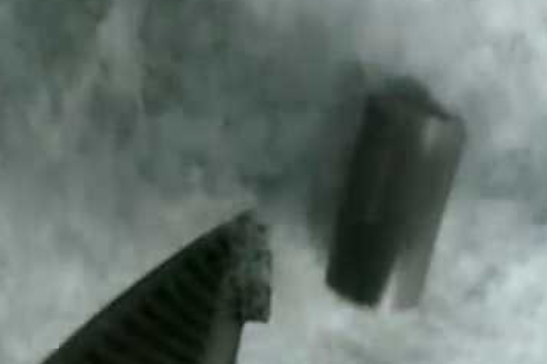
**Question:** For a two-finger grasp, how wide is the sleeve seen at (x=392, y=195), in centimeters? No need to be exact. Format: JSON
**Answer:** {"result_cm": 2}

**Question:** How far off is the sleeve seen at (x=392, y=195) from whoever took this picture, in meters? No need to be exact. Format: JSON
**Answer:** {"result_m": 0.12}

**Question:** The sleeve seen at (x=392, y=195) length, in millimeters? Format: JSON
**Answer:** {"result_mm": 39}

